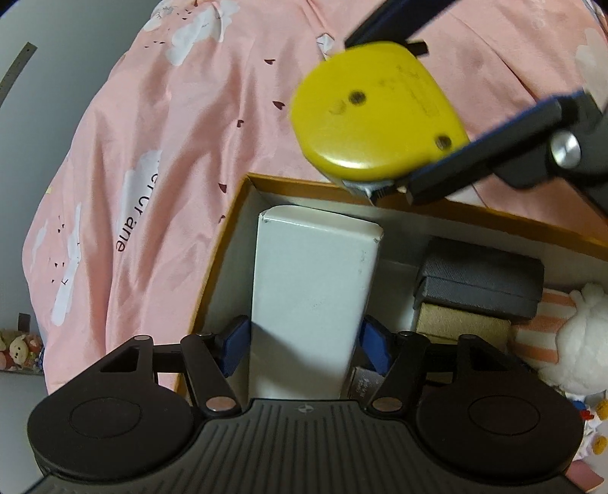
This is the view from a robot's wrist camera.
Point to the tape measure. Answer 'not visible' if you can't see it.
[374, 114]
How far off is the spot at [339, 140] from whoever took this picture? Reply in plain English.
Around 3.1 inches.
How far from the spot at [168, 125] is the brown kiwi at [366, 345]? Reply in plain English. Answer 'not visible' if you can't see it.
not visible
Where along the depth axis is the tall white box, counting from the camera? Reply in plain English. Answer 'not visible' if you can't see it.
About 4.6 inches.
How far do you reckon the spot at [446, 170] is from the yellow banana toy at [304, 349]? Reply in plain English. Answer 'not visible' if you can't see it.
not visible
